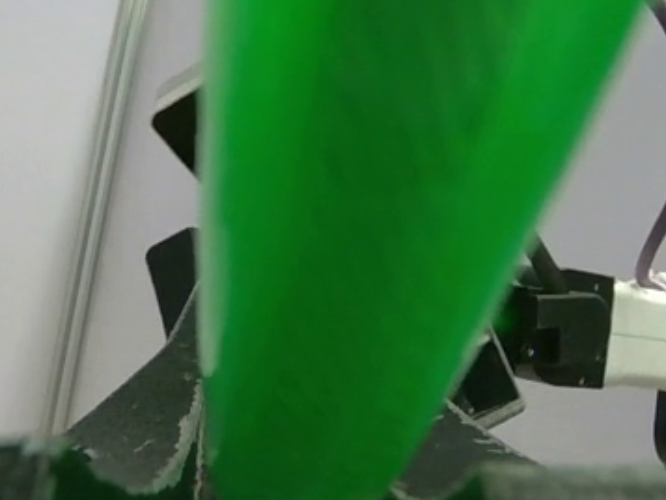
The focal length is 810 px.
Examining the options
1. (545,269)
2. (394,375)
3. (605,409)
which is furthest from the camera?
(605,409)

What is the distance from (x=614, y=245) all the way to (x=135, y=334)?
0.615 meters

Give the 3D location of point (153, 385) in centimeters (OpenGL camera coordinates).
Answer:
(-2.1, -1.6, -9.6)

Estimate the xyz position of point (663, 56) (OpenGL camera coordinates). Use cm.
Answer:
(35.8, 21.1, -88.7)

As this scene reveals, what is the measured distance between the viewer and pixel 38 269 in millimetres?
1047

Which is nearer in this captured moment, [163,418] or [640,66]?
[163,418]

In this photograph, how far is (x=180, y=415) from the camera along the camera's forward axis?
90 mm

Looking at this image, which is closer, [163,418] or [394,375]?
[394,375]

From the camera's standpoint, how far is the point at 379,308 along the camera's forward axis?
6.1 centimetres

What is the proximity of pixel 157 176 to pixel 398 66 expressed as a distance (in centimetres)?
108.2

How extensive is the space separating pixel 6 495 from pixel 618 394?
2.929 feet

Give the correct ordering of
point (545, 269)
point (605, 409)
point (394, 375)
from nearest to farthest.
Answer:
1. point (394, 375)
2. point (545, 269)
3. point (605, 409)

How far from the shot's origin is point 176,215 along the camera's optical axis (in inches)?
42.78

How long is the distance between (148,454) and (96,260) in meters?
1.081

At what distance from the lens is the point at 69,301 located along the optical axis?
3.635 feet

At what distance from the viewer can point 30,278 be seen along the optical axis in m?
1.039

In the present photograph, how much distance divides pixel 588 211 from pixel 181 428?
0.866 metres

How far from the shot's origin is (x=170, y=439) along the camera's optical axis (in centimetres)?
8.4

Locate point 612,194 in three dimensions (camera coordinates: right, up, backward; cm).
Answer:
(30.2, 6.1, -89.3)

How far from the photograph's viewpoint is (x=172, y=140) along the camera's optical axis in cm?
30.6

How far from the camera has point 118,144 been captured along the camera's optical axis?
1.119 metres

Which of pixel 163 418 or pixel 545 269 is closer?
pixel 163 418

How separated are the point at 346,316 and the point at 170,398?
0.128 ft
